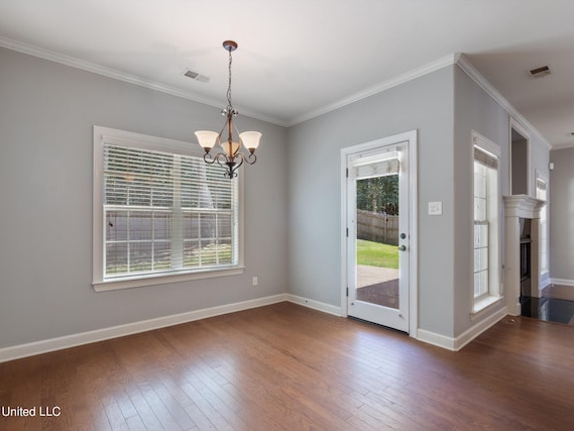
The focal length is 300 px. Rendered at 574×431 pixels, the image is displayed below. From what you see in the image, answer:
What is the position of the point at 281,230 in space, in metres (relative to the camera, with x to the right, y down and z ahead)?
(-0.07, 0.24, 4.88)

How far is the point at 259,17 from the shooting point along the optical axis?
2433 millimetres

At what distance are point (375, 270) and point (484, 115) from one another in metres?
2.24

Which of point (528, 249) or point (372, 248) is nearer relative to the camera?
point (372, 248)

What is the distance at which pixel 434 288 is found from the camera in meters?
3.08

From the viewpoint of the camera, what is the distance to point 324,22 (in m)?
2.48

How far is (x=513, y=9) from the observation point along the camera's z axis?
7.49 feet

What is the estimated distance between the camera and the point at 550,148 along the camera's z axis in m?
6.20

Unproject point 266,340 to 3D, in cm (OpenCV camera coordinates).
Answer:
(-21, 133, 323)

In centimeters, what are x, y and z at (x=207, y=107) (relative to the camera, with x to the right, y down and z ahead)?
(-105, -143, 405)

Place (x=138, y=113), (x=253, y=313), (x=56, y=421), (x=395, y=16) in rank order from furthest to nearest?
(x=253, y=313), (x=138, y=113), (x=395, y=16), (x=56, y=421)

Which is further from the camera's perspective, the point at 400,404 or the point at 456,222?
the point at 456,222

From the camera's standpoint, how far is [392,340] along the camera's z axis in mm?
3167

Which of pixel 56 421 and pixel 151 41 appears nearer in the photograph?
pixel 56 421

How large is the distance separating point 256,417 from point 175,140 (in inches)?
121

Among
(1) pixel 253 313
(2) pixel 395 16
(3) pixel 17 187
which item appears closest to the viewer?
(2) pixel 395 16

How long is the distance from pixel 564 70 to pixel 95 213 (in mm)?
5198

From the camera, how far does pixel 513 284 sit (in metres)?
3.99

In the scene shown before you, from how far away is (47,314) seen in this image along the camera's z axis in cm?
296

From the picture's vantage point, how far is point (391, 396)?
2166 millimetres

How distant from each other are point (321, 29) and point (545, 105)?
3632mm

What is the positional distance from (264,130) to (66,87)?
245 cm

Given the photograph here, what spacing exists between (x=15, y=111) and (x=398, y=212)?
392cm
